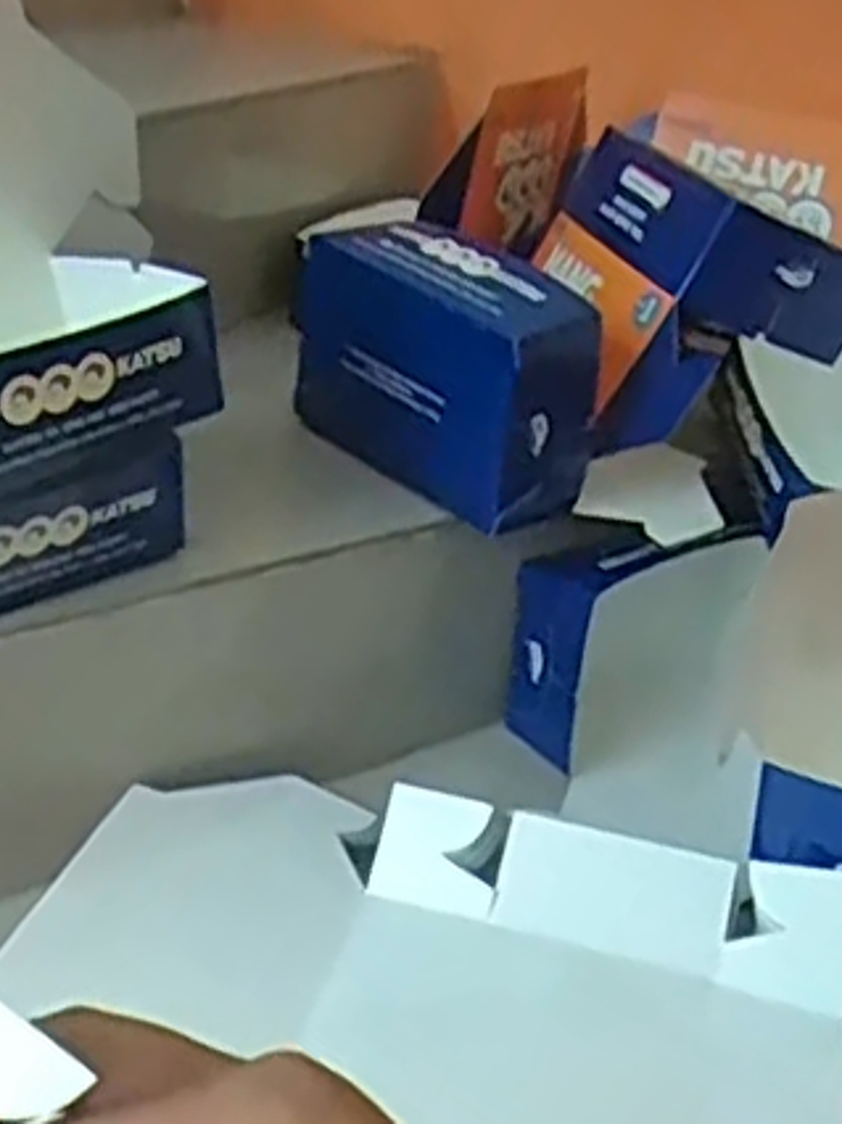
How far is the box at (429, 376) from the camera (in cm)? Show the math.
Edges: (446, 229), (448, 512)
Real size ≈ 15.1 cm
Size in pixels = √((448 - 446)² + (512 - 229)²) = 283 px
Focal length ≈ 1460 px
Distance = focal length · real size / size in pixels = 1460 · 15.1 / 283 = 77.9 cm
